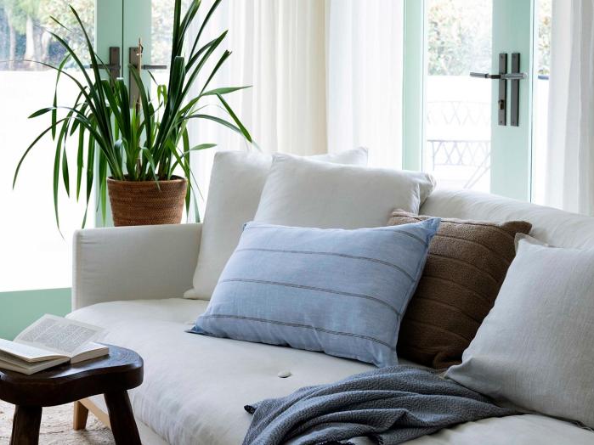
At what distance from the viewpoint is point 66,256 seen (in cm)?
430

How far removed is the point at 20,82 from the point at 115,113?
98cm

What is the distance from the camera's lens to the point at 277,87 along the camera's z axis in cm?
439

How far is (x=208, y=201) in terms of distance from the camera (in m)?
3.25

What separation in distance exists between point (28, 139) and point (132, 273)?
1411mm

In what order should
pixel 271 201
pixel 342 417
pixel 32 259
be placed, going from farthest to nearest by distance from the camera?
pixel 32 259, pixel 271 201, pixel 342 417

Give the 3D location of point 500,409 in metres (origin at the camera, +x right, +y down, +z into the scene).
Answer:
(0.43, 0.40, 1.88)

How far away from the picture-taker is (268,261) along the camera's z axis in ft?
8.27

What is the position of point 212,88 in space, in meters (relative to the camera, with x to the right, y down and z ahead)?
(-0.42, -0.66, 4.39)

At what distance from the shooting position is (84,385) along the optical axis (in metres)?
2.00

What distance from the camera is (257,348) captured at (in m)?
2.43

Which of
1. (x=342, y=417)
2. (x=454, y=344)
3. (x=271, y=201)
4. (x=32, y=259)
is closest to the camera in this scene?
(x=342, y=417)

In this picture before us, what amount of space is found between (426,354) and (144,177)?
1623 mm

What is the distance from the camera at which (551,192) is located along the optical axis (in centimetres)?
299

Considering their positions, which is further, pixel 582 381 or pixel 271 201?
pixel 271 201

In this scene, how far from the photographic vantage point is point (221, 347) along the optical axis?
2416 millimetres

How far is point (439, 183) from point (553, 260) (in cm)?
205

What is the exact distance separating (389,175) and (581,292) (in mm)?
1045

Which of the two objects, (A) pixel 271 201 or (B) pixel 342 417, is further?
(A) pixel 271 201

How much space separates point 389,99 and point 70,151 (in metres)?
1.55

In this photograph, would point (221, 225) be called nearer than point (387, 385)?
No

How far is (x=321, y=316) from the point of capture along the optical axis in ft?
7.71

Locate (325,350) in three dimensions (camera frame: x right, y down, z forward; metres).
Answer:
(0.08, 0.34, 2.36)
